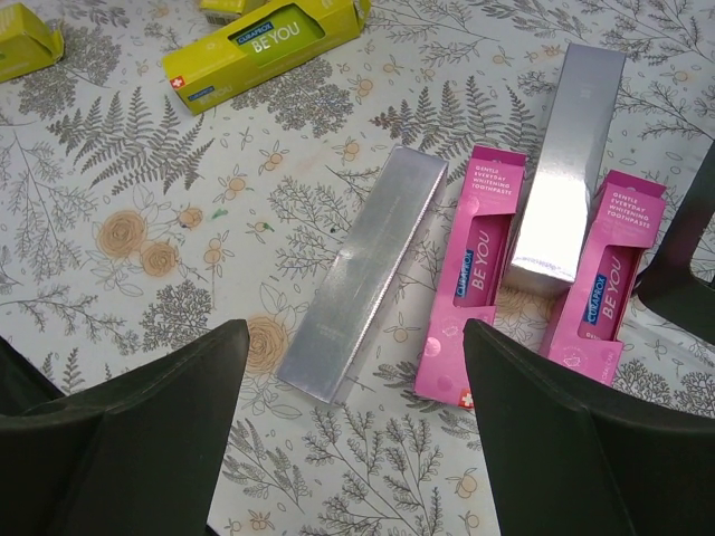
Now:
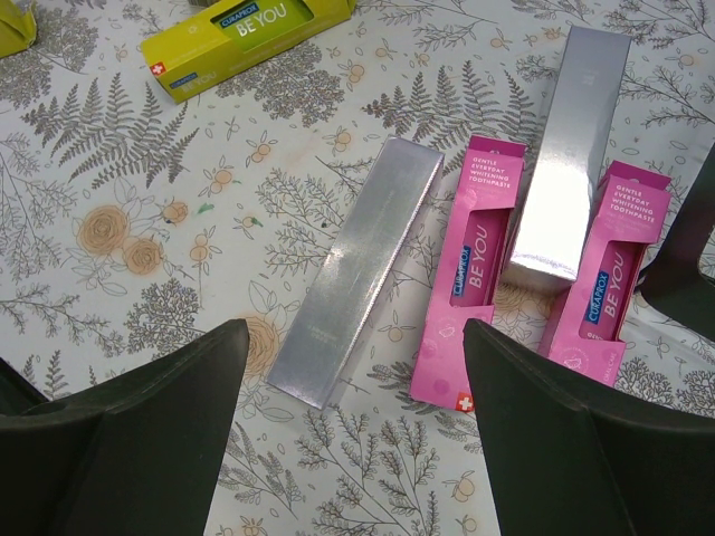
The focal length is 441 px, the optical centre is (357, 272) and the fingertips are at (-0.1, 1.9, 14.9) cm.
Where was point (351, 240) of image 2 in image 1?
[359, 243]
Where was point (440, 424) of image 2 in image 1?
[444, 422]
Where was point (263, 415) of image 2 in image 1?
[271, 412]
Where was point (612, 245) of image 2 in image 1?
[610, 249]
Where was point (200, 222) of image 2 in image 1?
[214, 227]
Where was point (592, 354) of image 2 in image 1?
[591, 353]
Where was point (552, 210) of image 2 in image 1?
[551, 216]
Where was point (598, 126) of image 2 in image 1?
[594, 137]
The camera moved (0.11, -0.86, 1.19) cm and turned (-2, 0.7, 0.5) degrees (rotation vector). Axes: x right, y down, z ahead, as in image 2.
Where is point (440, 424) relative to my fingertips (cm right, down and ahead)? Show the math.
Same point in image 1: (444, 422)
Lens distortion: small
Corrected for the turn = (444, 422) rotated by (2, -0.7, -0.5) degrees = (439, 404)
Shift in y = 404 - 424 = -20 px
Pixels from centre = 404 - 272 = 132 px
Depth = (focal length × move down - pixels from centre × move ahead) / shift = (441 × (-0.86) - 132 × 1.19) / (-20) = (-379.26 - 157.08) / (-20) = -536.34 / (-20) = 26.8 cm
Right of the camera = (x - centre x) × depth / focal length = (440 - 357) × 26.8 / 441 = 5.0 cm
Down from the camera = (y - centre y) × depth / focal length = (424 - 272) × 26.8 / 441 = 9.2 cm
From the fingertips = (right, down, depth) - fingertips = (5.0, 9.2, 26.8) - (-0.1, 1.9, 14.9) = (5.1, 7.3, 11.9) cm
Between the fingers? no
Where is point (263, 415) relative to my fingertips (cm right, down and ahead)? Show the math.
Same point in image 1: (271, 412)
Lens distortion: small
Corrected for the turn = (271, 412) rotated by (2, -0.7, -0.5) degrees = (267, 396)
Shift in y = 396 - 415 = -19 px
Pixels from centre = 396 - 272 = 124 px
Depth = (focal length × move down - pixels from centre × move ahead) / shift = (441 × (-0.86) - 124 × 1.19) / (-19) = (-379.26 - 147.56) / (-19) = -526.82 / (-19) = 27.7 cm
Right of the camera ≈ -6.0 cm
Down from the camera ≈ 9.1 cm
From the fingertips = (right, down, depth) - fingertips = (-6.0, 9.1, 27.7) - (-0.1, 1.9, 14.9) = (-5.9, 7.2, 12.8) cm
Between the fingers? no
